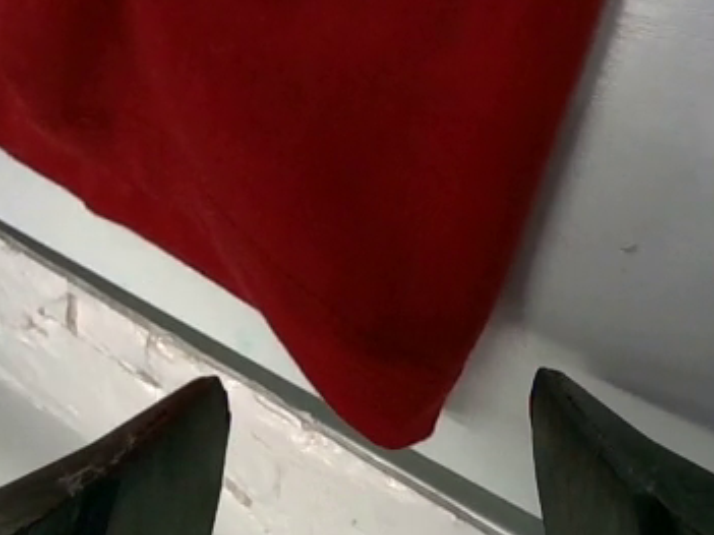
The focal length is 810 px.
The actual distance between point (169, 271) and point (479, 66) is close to 13.0 centimeters.
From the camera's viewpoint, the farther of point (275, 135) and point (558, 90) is point (275, 135).
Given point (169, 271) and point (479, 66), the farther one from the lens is point (169, 271).
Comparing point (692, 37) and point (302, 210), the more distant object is point (302, 210).
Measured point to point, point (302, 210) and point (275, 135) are 1.5 centimeters apart.
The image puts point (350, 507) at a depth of 22.6 centimeters.
